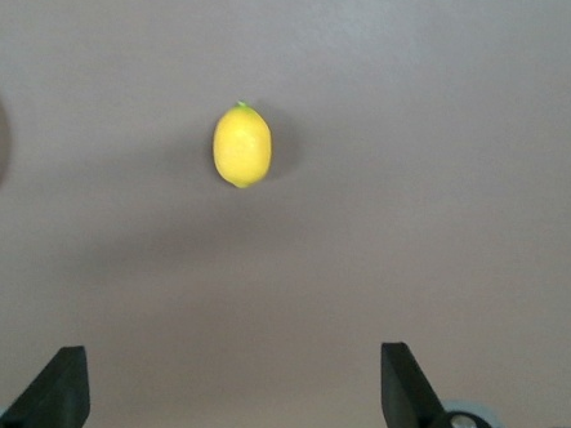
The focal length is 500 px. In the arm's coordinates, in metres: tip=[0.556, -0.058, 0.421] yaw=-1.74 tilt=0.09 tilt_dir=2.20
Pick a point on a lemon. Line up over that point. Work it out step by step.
Lemon: pixel (241, 134)
Where the gripper would land: (278, 156)
Offset right in the picture ≈ -0.035 m
Offset up in the picture ≈ 0.032 m
Picture right, in the arm's axes = (cos(yaw), sin(yaw)) = (cos(-1.74), sin(-1.74)) = (-0.168, -0.986)
Picture up, in the arm's axes = (-sin(yaw), cos(yaw)) = (0.986, -0.168)
Move = offset right * picture right + offset up * picture up = -0.035 * (-0.168, -0.986) + 0.032 * (0.986, -0.168) = (0.037, 0.029) m
Target = tip + move = (0.556, -0.058) + (0.037, 0.029) = (0.593, -0.029) m
Length of the move = sqrt(0.037^2 + 0.029^2) = 0.047 m
Lined up before moving (within 0.02 m)? 0.047 >= 0.02, so no
